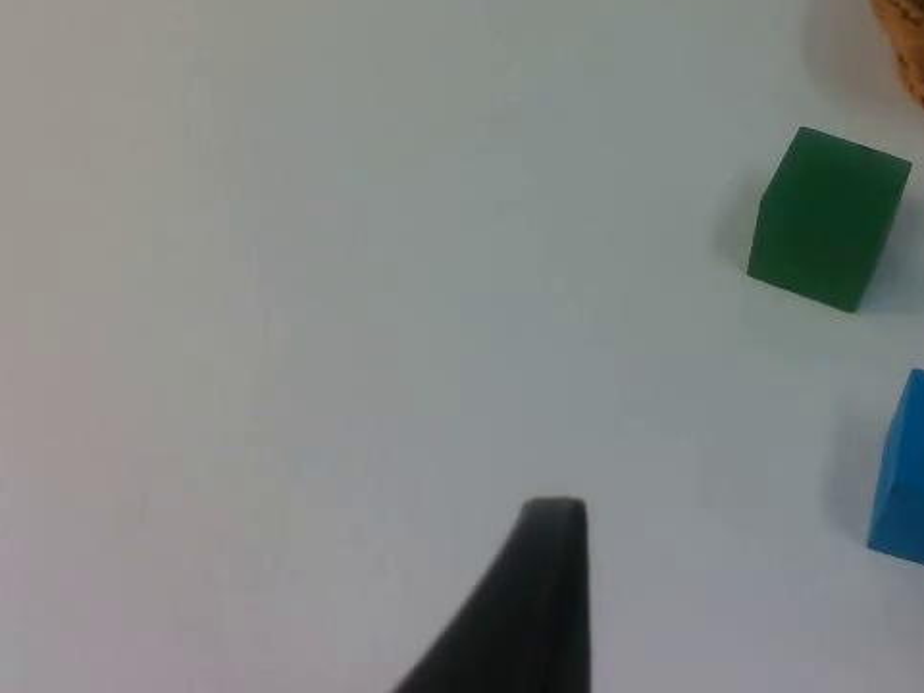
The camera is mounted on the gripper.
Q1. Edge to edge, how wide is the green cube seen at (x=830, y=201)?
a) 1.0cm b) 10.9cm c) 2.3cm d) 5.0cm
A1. d) 5.0cm

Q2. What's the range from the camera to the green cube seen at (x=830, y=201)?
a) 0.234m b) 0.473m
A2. b) 0.473m

